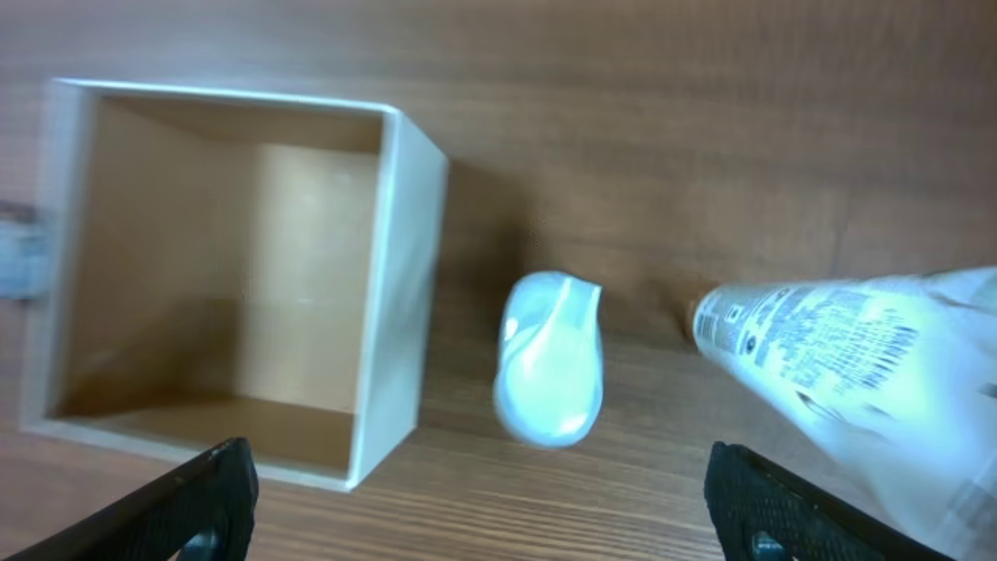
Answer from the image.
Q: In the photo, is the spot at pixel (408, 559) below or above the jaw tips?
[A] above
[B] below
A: B
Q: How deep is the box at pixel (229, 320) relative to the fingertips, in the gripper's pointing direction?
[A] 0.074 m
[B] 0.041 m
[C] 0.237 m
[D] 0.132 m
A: C
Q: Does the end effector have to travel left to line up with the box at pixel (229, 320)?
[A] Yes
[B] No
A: A
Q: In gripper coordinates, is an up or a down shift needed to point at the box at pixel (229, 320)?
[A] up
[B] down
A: B
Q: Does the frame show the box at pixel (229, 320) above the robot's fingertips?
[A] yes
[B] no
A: A
